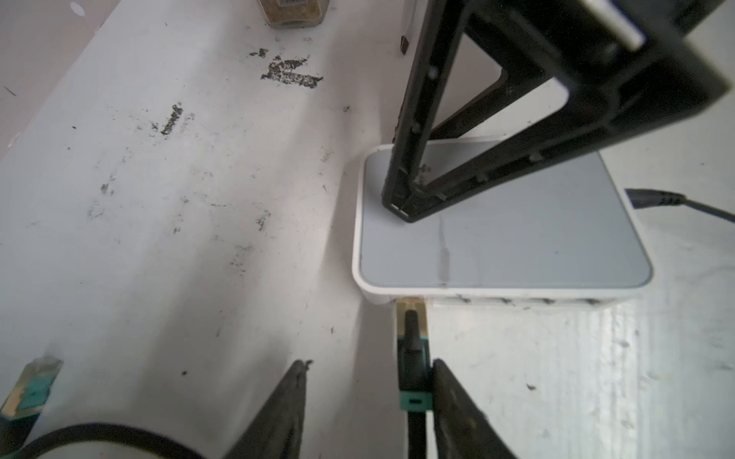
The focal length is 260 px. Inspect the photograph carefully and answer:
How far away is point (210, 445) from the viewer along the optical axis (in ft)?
0.381

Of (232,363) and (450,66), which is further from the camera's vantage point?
(232,363)

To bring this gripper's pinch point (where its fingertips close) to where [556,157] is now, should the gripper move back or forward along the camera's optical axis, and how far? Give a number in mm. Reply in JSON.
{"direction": "back", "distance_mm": 24}

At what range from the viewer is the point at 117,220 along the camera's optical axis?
167 mm

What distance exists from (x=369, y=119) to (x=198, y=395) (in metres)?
0.165

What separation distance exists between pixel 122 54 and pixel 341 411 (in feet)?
1.047

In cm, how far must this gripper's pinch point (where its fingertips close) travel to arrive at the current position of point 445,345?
4.1

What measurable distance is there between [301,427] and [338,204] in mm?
95

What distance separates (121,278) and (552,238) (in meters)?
0.225

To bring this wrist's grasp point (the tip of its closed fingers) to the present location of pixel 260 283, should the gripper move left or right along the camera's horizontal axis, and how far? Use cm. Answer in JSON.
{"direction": "left", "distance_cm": 5.6}

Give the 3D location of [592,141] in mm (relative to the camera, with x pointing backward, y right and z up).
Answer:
(-65, 57, 19)

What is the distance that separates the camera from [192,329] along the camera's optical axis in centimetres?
13.5

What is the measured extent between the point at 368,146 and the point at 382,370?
0.367ft

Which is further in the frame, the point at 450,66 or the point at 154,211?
the point at 154,211

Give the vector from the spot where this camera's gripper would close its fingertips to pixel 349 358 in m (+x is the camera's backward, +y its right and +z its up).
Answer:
(-0.024, -0.007, -0.007)

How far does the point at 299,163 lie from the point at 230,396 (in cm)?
12.0

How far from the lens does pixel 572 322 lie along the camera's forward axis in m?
0.110

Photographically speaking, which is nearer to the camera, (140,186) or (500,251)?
(500,251)

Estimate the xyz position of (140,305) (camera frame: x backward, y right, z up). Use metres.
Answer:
(-0.145, -0.127, -0.043)

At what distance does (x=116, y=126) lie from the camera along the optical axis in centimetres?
19.8

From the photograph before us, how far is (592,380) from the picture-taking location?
0.102 metres

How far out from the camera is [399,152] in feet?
0.277

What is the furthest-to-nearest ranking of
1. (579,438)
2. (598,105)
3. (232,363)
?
1. (232,363)
2. (579,438)
3. (598,105)

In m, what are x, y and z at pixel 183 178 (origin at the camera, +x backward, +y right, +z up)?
(-0.170, -0.120, 0.028)

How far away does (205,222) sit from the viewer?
15.6 cm

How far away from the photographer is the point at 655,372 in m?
0.100

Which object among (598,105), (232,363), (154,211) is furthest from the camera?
(154,211)
